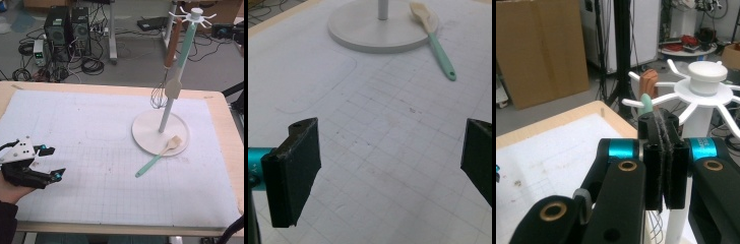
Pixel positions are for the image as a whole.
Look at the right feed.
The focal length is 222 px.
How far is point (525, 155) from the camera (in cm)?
68.5
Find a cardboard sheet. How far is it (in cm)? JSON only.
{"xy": [535, 48], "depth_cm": 185.4}
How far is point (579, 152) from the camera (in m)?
0.690
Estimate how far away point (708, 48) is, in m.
2.993
